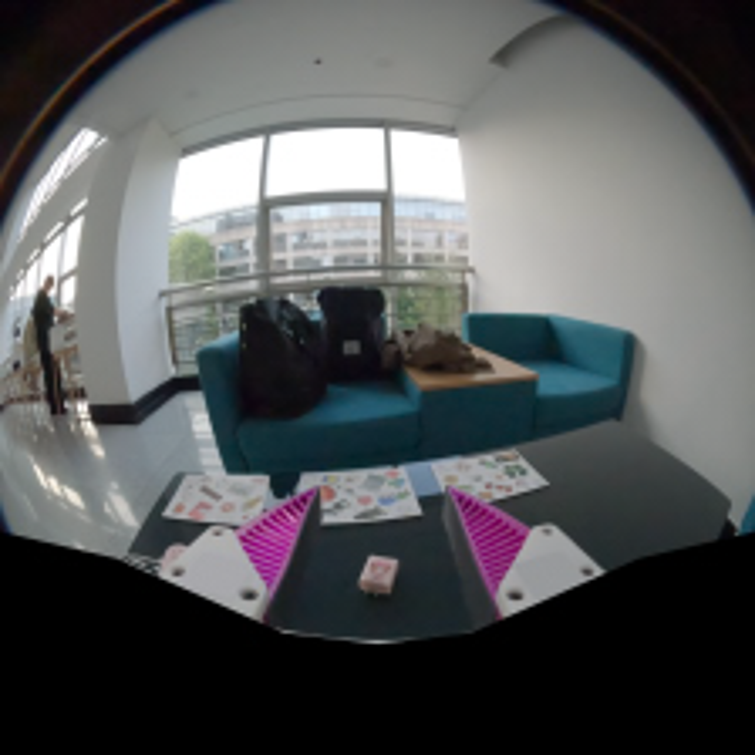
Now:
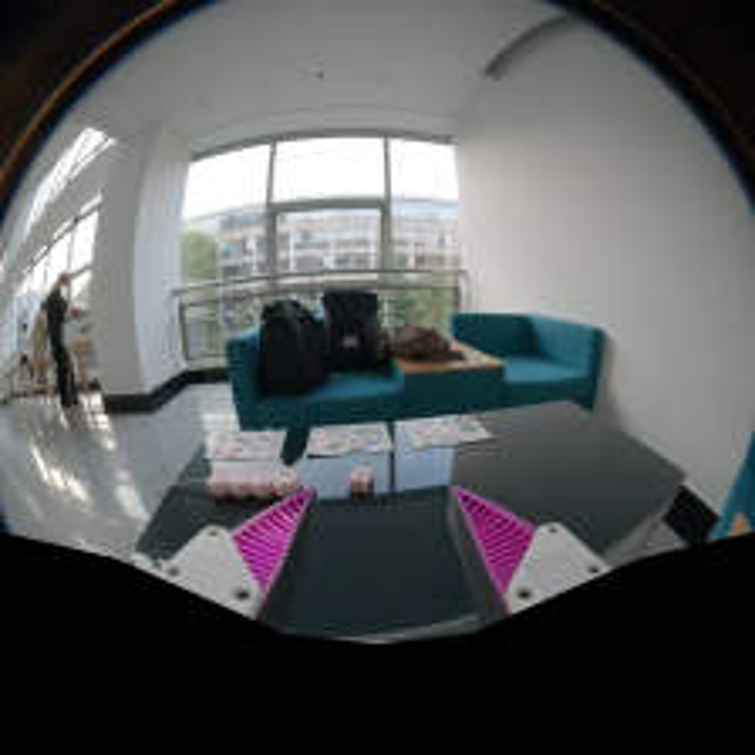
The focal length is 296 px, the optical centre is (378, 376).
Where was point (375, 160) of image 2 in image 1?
[375, 151]
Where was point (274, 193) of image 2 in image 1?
[268, 187]
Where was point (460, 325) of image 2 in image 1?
[475, 327]
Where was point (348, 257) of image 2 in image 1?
[346, 257]
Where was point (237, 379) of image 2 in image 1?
[213, 396]
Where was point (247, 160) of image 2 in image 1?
[240, 153]
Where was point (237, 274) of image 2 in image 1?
[231, 275]
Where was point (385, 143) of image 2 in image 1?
[386, 133]
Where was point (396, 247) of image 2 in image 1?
[395, 246]
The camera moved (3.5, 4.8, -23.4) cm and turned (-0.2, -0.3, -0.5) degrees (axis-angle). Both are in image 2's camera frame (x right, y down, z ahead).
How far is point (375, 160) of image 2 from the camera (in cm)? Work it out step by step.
In image 1: (375, 151)
Lens distortion: too large to triangulate
Depth by eye ≈ 263.1 cm
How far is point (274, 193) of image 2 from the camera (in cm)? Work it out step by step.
In image 1: (268, 187)
Lens distortion: too large to triangulate
Depth by eye ≈ 263.2 cm
